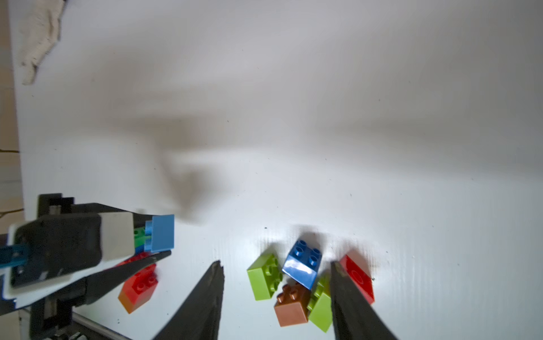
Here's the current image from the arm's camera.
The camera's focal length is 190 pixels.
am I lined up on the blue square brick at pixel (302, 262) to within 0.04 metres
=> No.
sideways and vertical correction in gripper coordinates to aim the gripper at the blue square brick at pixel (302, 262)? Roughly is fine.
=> Right by 0.03 metres, down by 0.07 metres.
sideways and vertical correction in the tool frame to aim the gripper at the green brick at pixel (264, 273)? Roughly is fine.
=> Left by 0.01 metres, down by 0.09 metres.
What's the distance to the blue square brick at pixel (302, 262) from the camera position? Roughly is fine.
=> Roughly 0.18 metres.
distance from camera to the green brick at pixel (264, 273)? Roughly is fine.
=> Roughly 0.20 metres.
